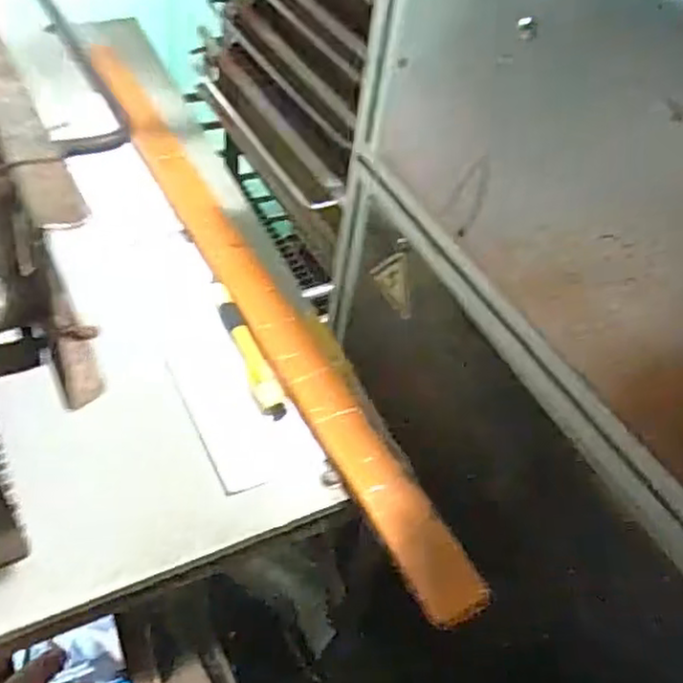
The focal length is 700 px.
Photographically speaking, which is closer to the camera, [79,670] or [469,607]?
[469,607]

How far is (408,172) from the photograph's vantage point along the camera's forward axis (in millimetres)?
434

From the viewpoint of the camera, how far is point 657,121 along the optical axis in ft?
0.894

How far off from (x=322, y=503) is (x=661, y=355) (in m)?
0.189

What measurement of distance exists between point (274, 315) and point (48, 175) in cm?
26.0

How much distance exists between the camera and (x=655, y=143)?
0.276 metres

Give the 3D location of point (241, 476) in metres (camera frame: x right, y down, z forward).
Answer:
(-0.056, 0.076, 0.395)

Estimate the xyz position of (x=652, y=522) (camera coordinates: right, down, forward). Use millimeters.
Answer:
(148, 86, 332)

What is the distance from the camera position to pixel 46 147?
0.218 metres

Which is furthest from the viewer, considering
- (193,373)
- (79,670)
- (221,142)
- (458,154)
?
(221,142)

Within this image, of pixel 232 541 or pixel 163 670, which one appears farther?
pixel 163 670

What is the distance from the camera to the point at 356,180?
496 mm

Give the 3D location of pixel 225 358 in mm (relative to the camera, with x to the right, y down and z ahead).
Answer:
(-74, 11, 446)

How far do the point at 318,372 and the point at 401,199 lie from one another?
0.123 metres

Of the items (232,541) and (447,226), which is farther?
(447,226)

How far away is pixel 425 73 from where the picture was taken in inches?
15.40

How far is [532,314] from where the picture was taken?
0.367 metres

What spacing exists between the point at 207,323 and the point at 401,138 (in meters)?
0.172

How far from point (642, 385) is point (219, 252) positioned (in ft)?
1.010

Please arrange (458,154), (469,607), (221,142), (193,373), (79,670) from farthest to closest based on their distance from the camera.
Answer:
(221,142) → (79,670) → (193,373) → (458,154) → (469,607)

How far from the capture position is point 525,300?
0.369 meters

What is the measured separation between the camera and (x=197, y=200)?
0.543 m

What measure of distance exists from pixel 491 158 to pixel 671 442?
0.165 meters
